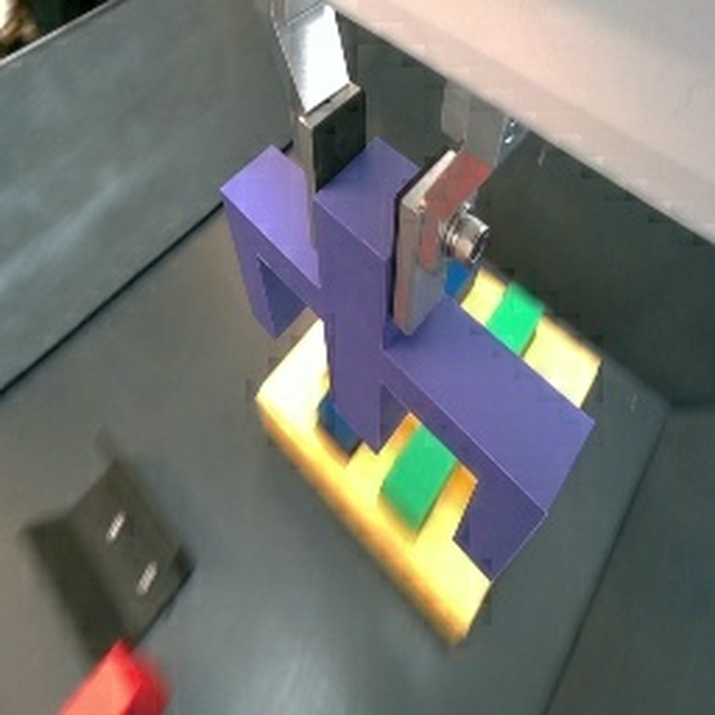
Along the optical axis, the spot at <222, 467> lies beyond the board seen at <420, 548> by 87 millimeters.
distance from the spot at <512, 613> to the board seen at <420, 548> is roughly 104 millimeters
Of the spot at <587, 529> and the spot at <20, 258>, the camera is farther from the spot at <20, 258>.
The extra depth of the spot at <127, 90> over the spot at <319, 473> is 137 millimeters.
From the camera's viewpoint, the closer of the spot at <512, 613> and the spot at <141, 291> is the spot at <512, 613>.
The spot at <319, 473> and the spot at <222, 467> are 110 millimeters apart.
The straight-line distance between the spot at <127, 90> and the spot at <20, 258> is 189 millimeters.
